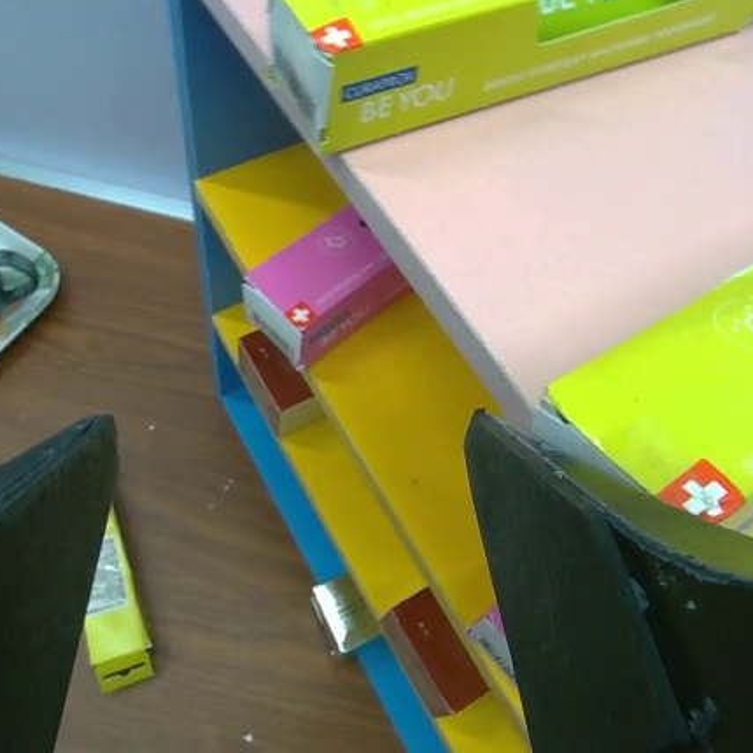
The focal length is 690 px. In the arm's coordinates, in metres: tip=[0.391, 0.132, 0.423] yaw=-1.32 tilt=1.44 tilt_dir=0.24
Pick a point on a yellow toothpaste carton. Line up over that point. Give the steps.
Yellow toothpaste carton: pixel (715, 410)
Going straight down, the gripper lands at: (273, 670)
Gap right in the picture ≈ 0.071 m
Gap up in the picture ≈ -0.014 m (measured parallel to the ground, though from here the point appears above the landing spot)
Picture right, in the arm's axes = (cos(yaw), sin(yaw)) = (cos(-1.32), sin(-1.32)) = (0.248, -0.969)
Picture up, in the arm's axes = (-sin(yaw), cos(yaw)) = (0.969, 0.248)
Move = gap right · picture right + gap up · picture up = 0.071 · (0.248, -0.969) + (-0.014) · (0.969, 0.248) = (0.004, -0.072) m
Goal = tip + move = (0.391, 0.132) + (0.004, -0.072) = (0.395, 0.060) m
Length of the move = √(0.004² + (-0.072)²) = 0.072 m
Lined up before the move (within 0.02 m)? 0.072 ≥ 0.02, so no
